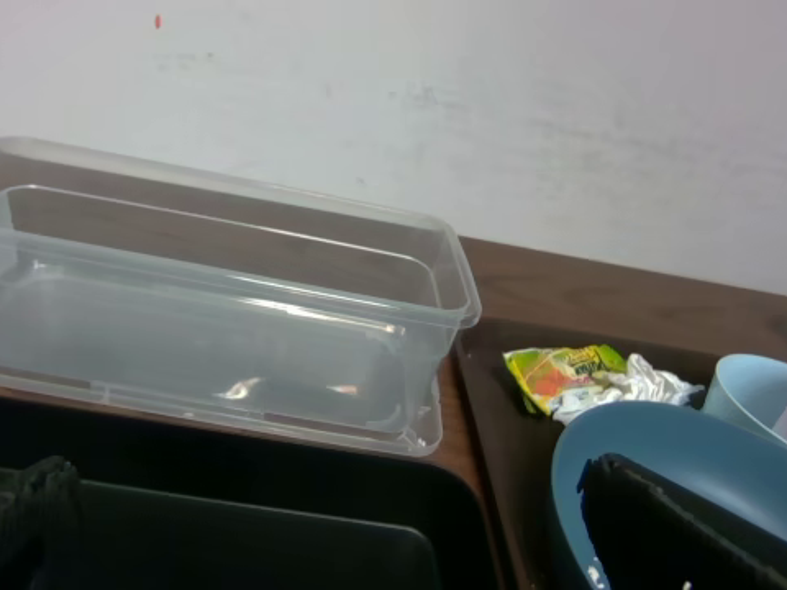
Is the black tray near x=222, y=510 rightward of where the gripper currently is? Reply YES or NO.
NO
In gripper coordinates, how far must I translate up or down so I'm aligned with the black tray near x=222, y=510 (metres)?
down: 0.140
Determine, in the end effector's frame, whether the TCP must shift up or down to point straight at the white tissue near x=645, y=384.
down
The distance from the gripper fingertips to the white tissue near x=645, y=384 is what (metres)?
0.366
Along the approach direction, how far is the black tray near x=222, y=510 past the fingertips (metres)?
0.120
